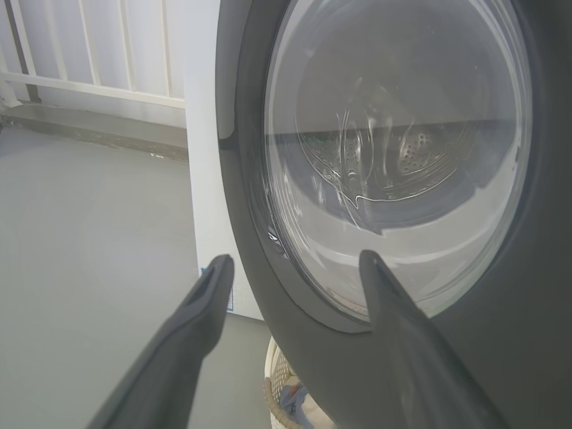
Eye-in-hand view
Checking: how far is the point at <58, 255> from the point at <88, 386> in inches? No need to be exact.
Answer:
roughly 17 in
Checking: how far is the point at <5, 128> from the point at <69, 196> in inches? No need to be exact.
Answer:
roughly 37 in
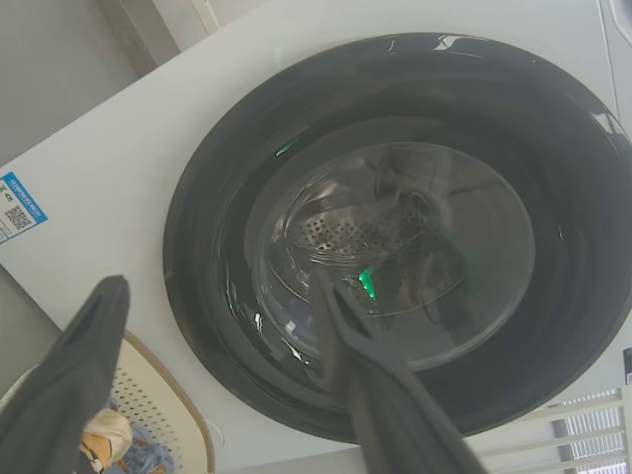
Checking: how far is the point at <126, 132> from the point at <345, 208> in inches? No need to be exact.
Answer:
roughly 10 in
Checking: how far is the point at <255, 42> from the point at <30, 281> in inches? No need to be exact.
Answer:
roughly 16 in
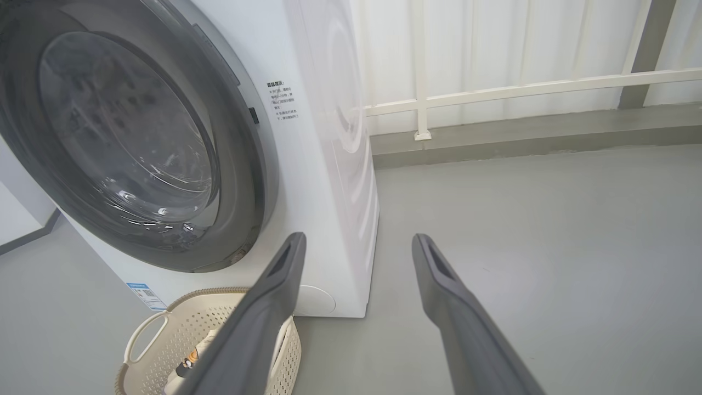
Checking: how far is the point at <301, 56> from the point at <215, 74> in inches? No need to be exact.
Answer:
roughly 4 in
Checking: how far is the point at <277, 116> from the point at <584, 354> in inches? No need to be exact.
Answer:
roughly 26 in
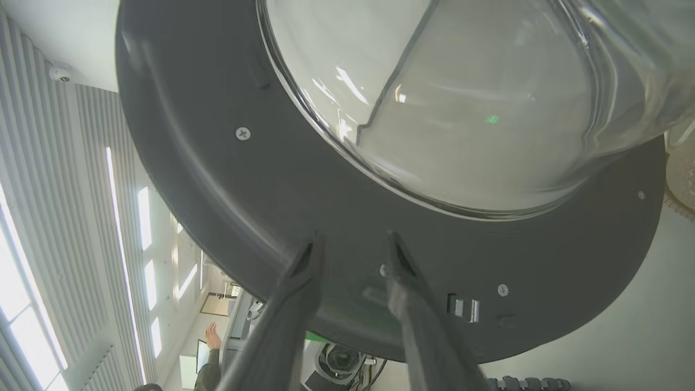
Checking: how far is the point at <622, 357> from the point at <580, 374> in inches? No need to be exact.
Answer:
roughly 3 in
